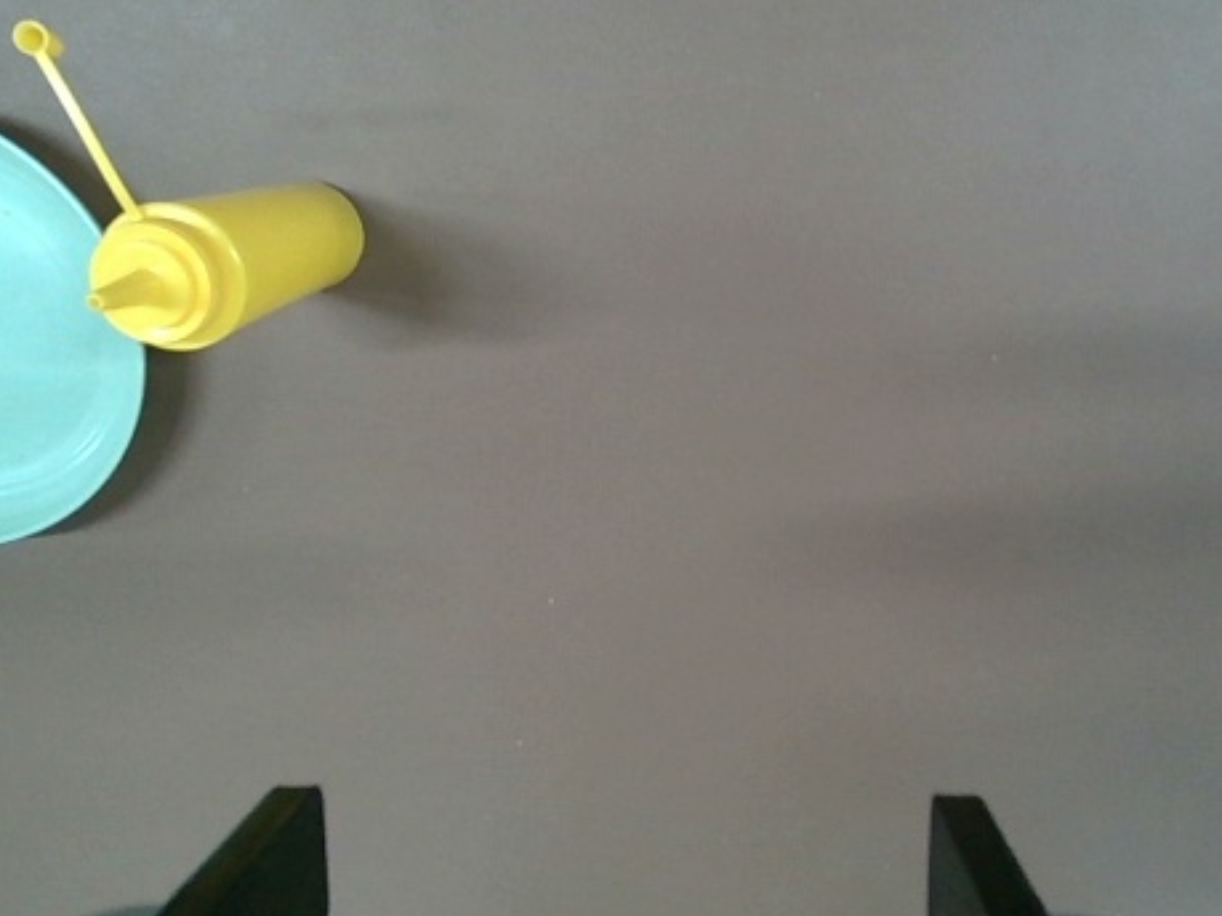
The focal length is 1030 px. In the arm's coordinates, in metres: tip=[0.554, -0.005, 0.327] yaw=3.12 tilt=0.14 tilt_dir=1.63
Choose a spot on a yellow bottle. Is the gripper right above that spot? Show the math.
Yellow bottle: at (235, 267)
Where the gripper would land: (666, 393)
Offset right in the image ≈ -0.137 m
Offset up in the image ≈ 0.071 m
Image right, in the arm's axes = (cos(yaw), sin(yaw)) = (cos(3.12), sin(3.12)) = (-1.000, 0.022)
Image up, in the arm's axes = (-sin(yaw), cos(yaw)) = (-0.022, -1.000)
Move = offset right · image right + offset up · image up = -0.137 · (-1.000, 0.022) + 0.071 · (-0.022, -1.000) = (0.135, -0.074) m
New position = tip + move = (0.554, -0.005) + (0.135, -0.074) = (0.689, -0.079) m
Distance to move = √(0.135² + (-0.074)²) = 0.154 m
Lined up (within 0.02 m)? 0.154 ≥ 0.02, so no
